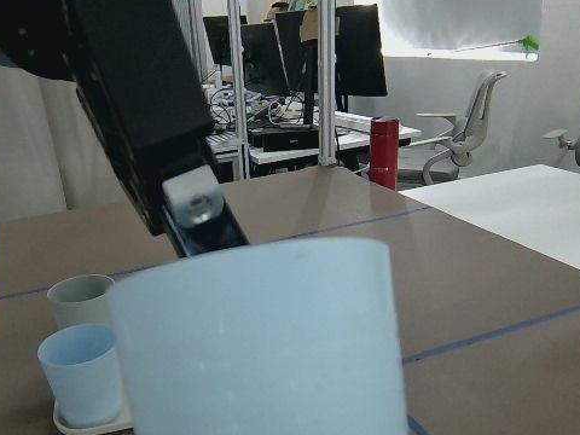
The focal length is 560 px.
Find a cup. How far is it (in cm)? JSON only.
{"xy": [97, 406], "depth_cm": 54.2}
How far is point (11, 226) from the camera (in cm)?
116.4
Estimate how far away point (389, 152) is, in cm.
127.9
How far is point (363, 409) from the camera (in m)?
0.114
